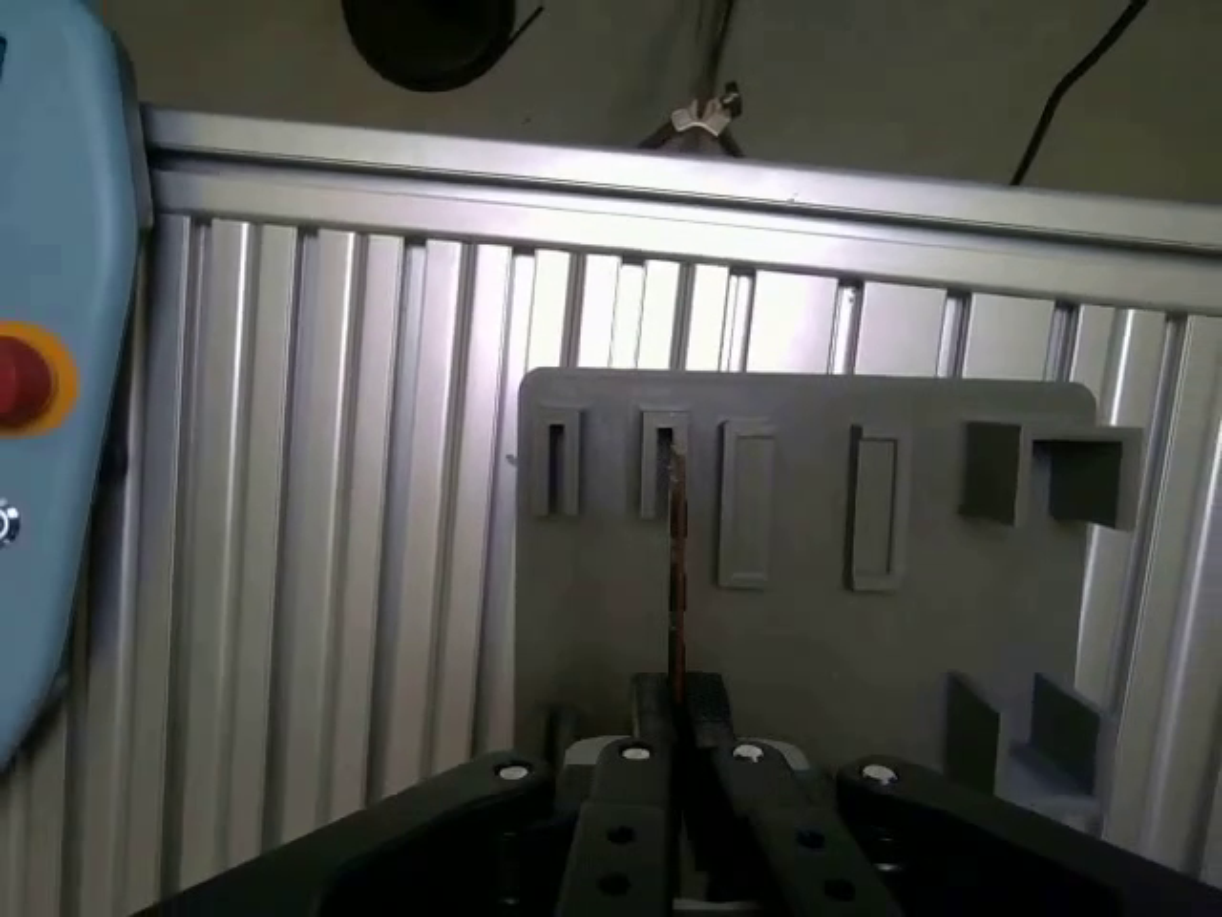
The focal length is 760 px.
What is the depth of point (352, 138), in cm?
26.9
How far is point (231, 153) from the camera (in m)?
0.271
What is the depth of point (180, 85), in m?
1.095
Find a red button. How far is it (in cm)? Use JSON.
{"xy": [27, 381], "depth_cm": 23.3}
